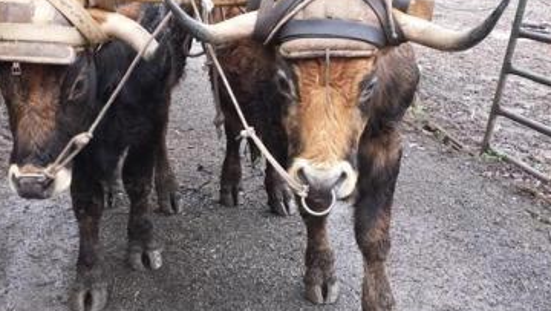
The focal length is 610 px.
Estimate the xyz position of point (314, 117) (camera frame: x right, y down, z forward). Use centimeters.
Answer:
(16, -17, 269)

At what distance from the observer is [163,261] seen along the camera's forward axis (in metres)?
4.15

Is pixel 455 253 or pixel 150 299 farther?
pixel 455 253

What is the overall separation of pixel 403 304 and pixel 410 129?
3.34 metres

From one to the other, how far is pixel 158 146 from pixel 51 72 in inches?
62.6

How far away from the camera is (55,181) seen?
9.19 feet

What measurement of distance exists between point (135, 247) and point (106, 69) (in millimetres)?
1435

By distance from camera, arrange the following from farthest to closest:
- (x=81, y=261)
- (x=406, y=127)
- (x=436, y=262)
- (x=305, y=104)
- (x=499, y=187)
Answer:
(x=406, y=127), (x=499, y=187), (x=436, y=262), (x=81, y=261), (x=305, y=104)

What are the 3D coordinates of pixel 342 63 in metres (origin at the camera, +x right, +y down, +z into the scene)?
(0.28, -0.40, 2.66)

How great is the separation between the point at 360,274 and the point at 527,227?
1481 millimetres

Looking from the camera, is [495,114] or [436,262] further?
[495,114]

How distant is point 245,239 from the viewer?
4.51 m

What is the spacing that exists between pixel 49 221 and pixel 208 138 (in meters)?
2.45

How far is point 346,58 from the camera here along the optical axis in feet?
8.68

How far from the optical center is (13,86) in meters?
2.76

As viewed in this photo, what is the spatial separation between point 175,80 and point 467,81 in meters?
7.12

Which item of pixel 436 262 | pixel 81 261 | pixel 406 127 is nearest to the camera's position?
pixel 81 261

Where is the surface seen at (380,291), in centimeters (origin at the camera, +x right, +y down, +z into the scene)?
(56, 74, 351)

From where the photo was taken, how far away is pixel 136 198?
4.06 metres

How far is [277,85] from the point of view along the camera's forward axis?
2.89 m

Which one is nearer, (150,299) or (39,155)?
(39,155)

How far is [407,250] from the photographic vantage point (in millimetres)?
4454

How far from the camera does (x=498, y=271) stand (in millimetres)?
4247
